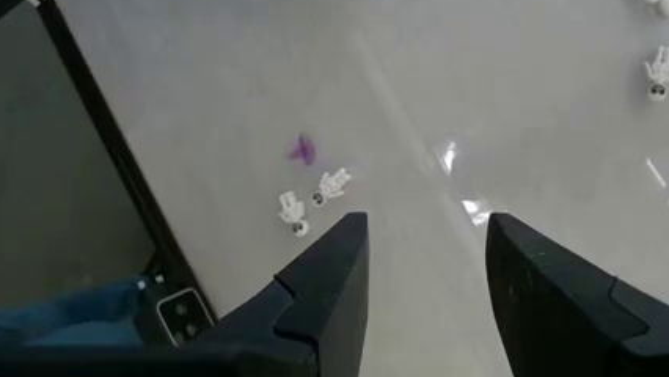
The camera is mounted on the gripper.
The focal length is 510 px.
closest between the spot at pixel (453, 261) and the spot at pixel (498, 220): the spot at pixel (498, 220)
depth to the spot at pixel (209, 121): 42 centimeters
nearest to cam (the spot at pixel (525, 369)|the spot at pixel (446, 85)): the spot at pixel (525, 369)
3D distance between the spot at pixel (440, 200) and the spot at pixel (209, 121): 20 centimeters
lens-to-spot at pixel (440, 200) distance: 36 centimeters
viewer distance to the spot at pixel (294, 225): 39 centimeters
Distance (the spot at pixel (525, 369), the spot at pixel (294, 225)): 31 centimeters
